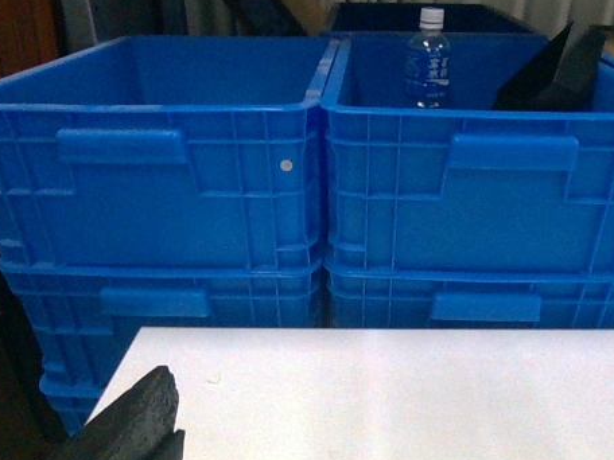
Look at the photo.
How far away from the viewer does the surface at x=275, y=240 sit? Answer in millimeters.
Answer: 496 millimeters
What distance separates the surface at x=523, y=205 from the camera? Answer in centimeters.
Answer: 46.5 centimeters
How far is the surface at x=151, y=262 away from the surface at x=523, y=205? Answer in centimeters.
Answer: 34.2 centimeters
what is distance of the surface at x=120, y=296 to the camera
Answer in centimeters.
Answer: 52.9 centimeters
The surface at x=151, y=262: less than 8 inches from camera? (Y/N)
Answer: N
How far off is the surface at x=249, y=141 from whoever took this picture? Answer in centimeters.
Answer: 45.3 centimeters
